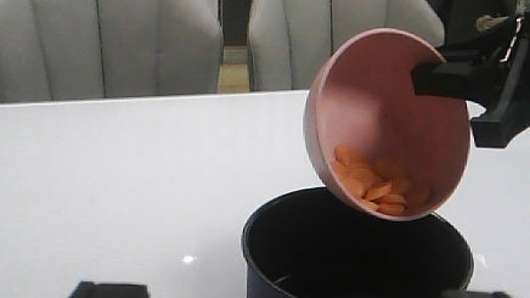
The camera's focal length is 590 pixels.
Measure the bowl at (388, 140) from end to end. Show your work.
True span: about 12.5 cm
Opposite edges: (344, 45), (429, 212)
Span in the image = sqrt((429 - 344)^2 + (212 - 45)^2) = 187 px
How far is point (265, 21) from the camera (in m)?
1.262
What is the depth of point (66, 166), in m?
0.696
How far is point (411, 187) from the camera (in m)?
0.432
